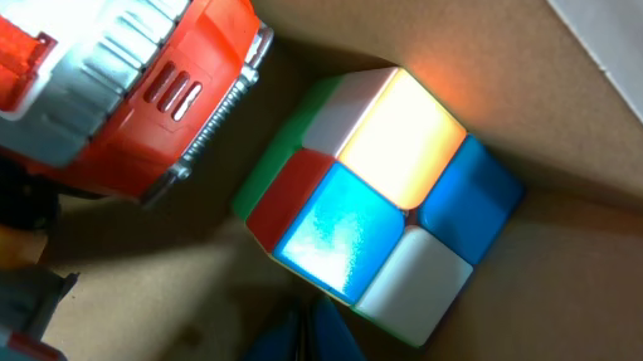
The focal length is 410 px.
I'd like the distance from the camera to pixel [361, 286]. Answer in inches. 3.6 in, roughly.
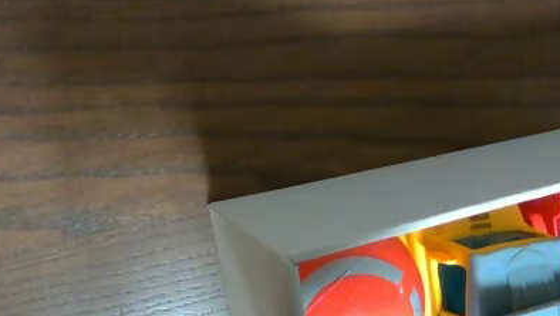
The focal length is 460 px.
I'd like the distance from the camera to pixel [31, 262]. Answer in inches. 6.5 in, roughly.
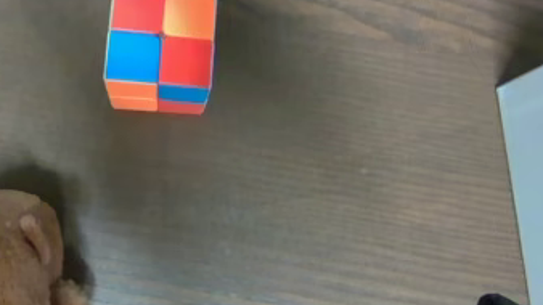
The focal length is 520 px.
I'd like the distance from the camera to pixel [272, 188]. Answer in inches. 11.4 in, roughly.
